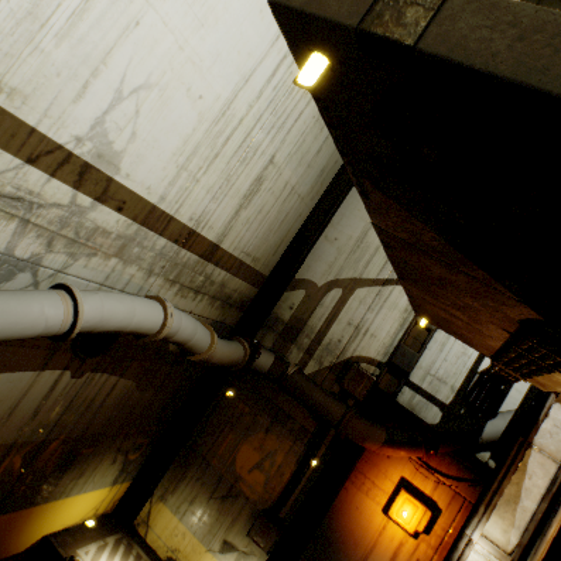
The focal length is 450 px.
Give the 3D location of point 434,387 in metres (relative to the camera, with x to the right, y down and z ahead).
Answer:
(3.15, 2.15, 9.16)

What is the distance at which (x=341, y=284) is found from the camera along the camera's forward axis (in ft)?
34.0

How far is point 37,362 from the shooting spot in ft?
22.1

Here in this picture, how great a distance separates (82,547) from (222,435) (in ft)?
10.4

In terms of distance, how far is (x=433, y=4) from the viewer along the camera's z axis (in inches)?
44.7

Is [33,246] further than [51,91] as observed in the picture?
Yes

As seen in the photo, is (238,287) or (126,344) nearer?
(126,344)

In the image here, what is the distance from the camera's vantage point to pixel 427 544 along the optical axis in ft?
28.3

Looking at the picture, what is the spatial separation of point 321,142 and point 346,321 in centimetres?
399

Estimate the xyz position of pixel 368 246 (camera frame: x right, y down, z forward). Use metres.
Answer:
(2.06, -0.82, 10.34)

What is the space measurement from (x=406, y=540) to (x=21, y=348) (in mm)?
7429

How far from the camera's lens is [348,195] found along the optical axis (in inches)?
426

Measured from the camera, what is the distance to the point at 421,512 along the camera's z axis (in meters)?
8.59

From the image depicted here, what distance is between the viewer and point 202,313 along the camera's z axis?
944 centimetres

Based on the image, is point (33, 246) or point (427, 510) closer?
point (33, 246)

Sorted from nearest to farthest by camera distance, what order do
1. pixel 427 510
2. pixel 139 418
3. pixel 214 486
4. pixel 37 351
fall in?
1. pixel 37 351
2. pixel 427 510
3. pixel 139 418
4. pixel 214 486

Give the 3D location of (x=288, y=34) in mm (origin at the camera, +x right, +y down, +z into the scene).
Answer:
(30, -827, 1453)

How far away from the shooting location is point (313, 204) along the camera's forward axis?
1073 centimetres

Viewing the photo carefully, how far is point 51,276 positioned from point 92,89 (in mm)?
2449

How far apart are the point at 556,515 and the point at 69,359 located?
23.1ft

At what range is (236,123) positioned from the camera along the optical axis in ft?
23.7

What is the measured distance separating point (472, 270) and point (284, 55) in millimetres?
5921

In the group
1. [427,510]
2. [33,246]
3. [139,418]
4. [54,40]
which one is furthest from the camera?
[139,418]
